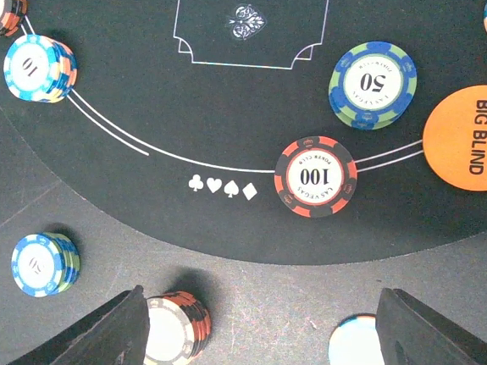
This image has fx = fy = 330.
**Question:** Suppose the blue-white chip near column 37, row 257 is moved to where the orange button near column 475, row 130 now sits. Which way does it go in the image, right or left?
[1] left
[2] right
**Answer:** 2

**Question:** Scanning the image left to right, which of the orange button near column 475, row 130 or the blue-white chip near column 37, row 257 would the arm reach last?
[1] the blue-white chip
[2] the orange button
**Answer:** 2

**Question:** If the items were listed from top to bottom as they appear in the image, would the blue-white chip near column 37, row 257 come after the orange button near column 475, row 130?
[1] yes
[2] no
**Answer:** 1

